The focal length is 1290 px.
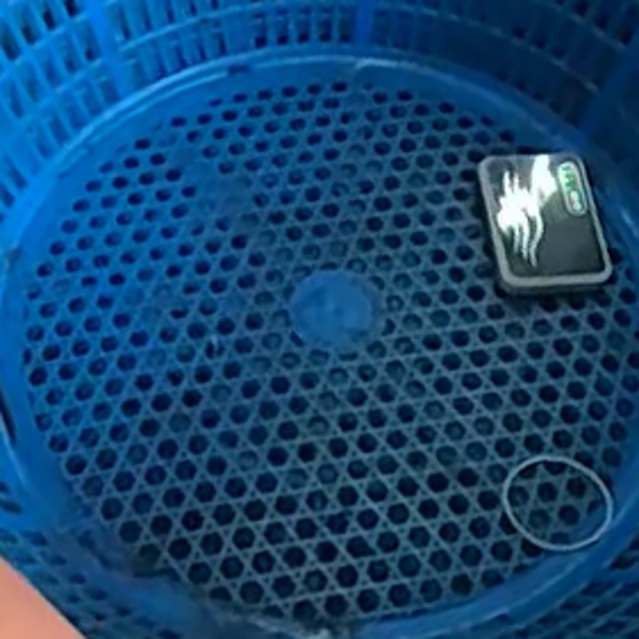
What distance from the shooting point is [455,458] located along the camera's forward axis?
681mm

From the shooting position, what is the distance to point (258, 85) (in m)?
0.81

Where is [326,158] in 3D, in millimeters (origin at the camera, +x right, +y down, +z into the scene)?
(4, -98, 779)

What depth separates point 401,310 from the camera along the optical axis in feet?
2.38

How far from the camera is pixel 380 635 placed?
63.4cm

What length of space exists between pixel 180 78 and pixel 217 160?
62 mm

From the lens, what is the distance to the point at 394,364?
70.7cm

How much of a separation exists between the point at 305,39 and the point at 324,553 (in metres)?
0.34

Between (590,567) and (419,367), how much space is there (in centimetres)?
14.0

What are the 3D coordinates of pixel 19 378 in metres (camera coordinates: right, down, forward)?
(-0.162, 0.032, 0.698)

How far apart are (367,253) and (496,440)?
0.14 m

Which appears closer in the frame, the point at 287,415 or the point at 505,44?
the point at 287,415

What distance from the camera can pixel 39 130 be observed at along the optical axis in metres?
0.75

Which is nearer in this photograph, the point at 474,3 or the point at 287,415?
the point at 287,415

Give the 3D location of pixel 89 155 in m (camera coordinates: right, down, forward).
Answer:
(-0.138, -0.098, 0.771)

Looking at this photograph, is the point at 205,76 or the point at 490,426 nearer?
the point at 490,426

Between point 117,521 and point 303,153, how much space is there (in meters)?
0.26

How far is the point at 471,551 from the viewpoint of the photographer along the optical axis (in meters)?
0.66

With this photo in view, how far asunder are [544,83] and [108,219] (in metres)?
0.28

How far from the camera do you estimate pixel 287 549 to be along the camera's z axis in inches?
25.64

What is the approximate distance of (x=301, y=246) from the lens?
2.446 ft
